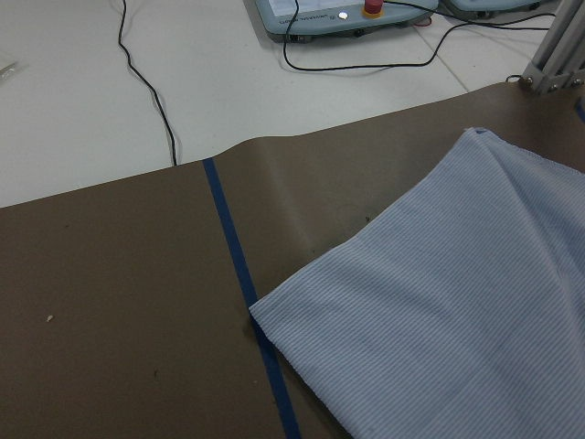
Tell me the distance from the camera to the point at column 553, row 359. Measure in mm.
Approximately 314 mm
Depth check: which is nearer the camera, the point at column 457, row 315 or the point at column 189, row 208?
The point at column 457, row 315
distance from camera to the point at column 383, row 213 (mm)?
Approximately 379 mm
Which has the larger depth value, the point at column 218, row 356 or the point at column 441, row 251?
The point at column 441, row 251
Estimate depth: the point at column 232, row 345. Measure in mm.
Approximately 318 mm
